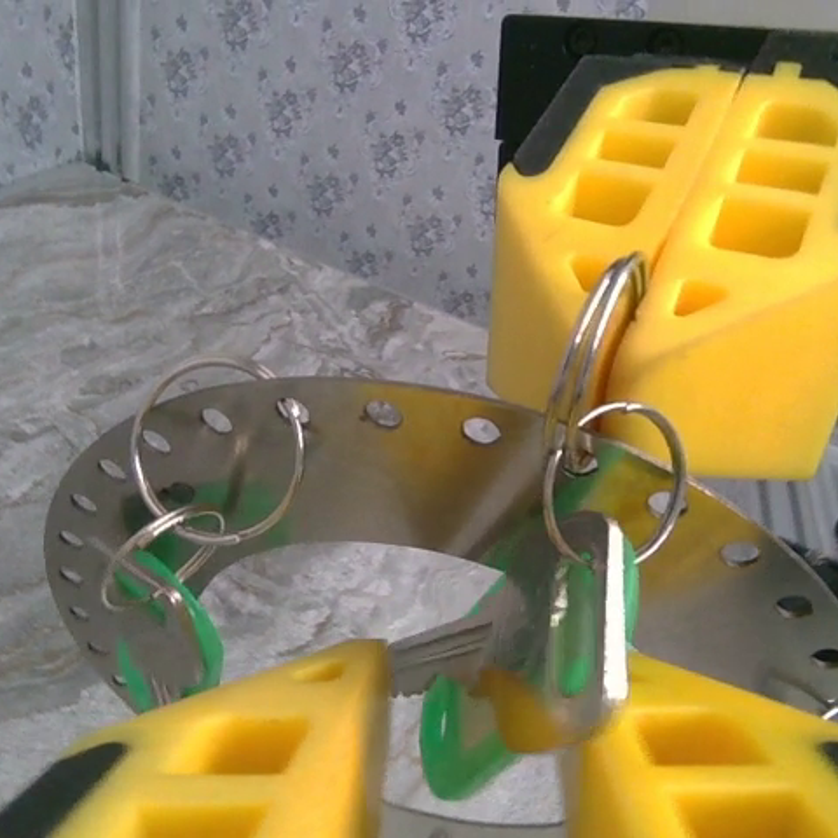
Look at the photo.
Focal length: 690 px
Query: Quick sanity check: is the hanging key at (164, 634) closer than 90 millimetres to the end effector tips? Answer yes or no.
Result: yes
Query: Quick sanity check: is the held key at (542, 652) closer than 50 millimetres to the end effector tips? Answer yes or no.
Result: yes
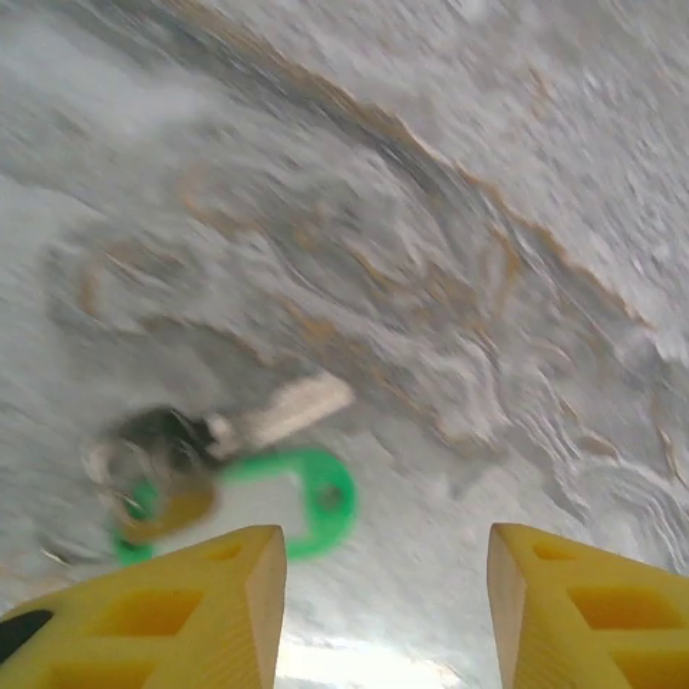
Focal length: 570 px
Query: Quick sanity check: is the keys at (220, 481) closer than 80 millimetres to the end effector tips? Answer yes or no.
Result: yes
